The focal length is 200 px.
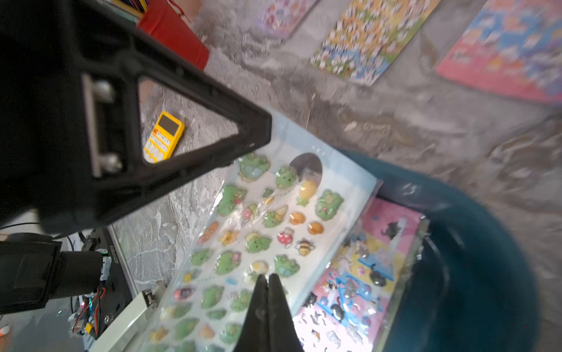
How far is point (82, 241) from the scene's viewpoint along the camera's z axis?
1.349 feet

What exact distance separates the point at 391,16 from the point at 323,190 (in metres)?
0.207

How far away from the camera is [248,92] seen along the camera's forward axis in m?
0.304

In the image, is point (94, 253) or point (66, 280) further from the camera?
point (94, 253)

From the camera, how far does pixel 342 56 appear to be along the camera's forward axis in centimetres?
23.6

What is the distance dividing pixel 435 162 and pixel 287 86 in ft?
0.610

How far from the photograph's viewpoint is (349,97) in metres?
0.217

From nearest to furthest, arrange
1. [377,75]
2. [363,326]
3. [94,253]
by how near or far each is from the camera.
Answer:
[363,326]
[377,75]
[94,253]

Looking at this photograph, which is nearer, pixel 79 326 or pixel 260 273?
pixel 260 273

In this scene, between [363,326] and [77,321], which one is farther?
[77,321]

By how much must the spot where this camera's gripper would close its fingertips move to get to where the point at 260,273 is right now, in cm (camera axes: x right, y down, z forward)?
(-0.9, 3.1, 7.7)

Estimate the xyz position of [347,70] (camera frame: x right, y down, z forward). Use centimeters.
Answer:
(9.1, -11.1, 22.7)

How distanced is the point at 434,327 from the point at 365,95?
18.9 centimetres

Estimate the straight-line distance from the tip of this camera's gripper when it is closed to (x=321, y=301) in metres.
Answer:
0.082

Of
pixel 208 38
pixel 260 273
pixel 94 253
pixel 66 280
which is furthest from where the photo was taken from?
pixel 208 38

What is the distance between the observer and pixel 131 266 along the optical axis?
32.5 cm

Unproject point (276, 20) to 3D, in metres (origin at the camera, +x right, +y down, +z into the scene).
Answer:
(0.012, -0.231, 0.318)

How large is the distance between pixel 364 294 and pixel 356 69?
210 millimetres

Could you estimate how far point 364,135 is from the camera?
0.197 meters

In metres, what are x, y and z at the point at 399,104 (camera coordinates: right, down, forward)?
(0.126, -0.062, 0.189)

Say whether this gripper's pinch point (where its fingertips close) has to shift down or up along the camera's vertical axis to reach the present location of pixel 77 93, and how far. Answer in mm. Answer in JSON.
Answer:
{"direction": "up", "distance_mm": 73}

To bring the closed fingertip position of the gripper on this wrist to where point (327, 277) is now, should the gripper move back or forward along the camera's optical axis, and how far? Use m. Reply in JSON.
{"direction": "forward", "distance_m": 0.060}

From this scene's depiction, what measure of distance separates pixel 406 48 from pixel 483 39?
0.055 meters

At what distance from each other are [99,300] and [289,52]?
0.473 meters

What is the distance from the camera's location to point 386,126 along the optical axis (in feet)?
0.621

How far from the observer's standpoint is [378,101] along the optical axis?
0.657 ft

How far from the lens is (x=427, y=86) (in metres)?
0.181
